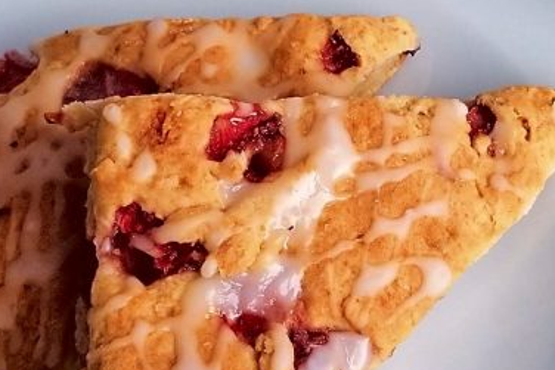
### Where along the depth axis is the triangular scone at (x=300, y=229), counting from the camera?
Around 319 mm

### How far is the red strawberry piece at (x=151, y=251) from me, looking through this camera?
Around 313 mm

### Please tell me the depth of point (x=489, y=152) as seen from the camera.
Around 338 mm

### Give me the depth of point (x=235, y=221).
Around 314 mm

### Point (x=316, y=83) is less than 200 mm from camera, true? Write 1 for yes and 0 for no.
0

